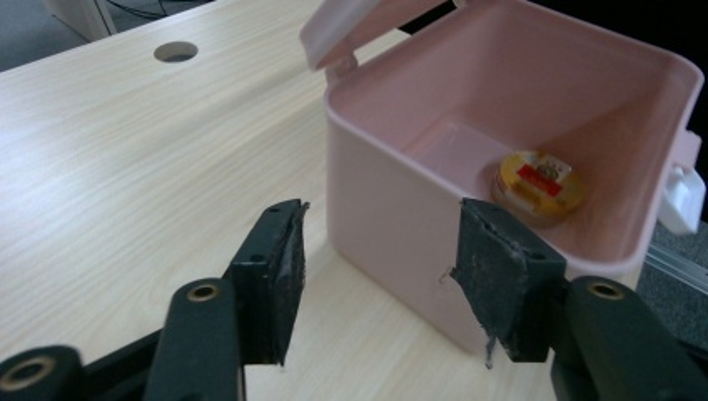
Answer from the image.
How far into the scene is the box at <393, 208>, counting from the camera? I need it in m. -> I'd say 0.193 m.
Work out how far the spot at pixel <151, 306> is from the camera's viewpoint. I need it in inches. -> Approximately 9.3 in.
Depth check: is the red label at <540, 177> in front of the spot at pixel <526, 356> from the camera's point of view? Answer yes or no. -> no
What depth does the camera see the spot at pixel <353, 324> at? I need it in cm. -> I'd say 24.0 cm.
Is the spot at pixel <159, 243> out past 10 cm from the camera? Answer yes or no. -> yes
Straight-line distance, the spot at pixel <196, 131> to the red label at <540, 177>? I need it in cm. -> approx 31.4 cm
